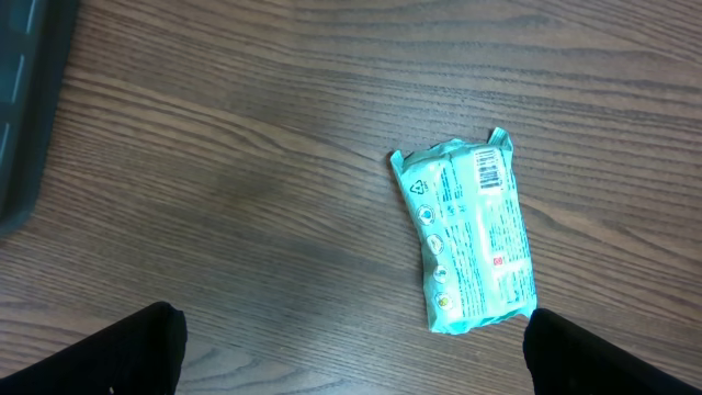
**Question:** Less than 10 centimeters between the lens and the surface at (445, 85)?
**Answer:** no

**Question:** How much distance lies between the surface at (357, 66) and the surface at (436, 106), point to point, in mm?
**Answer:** 59 millimeters

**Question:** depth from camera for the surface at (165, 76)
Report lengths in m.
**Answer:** 0.231 meters

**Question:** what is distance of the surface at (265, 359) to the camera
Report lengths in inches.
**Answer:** 10.1 inches

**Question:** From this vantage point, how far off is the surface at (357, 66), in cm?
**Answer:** 23.6 centimeters

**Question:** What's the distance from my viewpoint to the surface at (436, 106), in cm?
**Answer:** 24.1 centimeters

